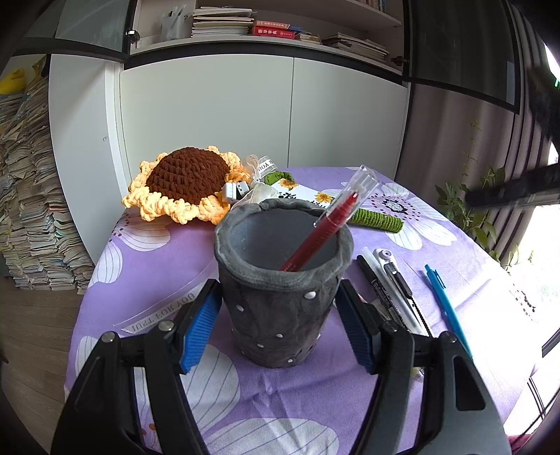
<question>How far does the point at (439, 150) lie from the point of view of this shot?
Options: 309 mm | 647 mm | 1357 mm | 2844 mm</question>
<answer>647 mm</answer>
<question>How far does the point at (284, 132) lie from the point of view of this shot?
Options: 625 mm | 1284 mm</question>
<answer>625 mm</answer>
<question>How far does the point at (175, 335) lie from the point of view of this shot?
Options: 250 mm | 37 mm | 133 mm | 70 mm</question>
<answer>70 mm</answer>
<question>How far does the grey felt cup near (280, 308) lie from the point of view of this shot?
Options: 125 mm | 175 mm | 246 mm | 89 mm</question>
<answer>89 mm</answer>
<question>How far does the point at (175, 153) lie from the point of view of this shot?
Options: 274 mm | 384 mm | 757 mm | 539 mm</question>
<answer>274 mm</answer>
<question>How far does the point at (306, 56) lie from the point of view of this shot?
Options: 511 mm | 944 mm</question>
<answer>511 mm</answer>
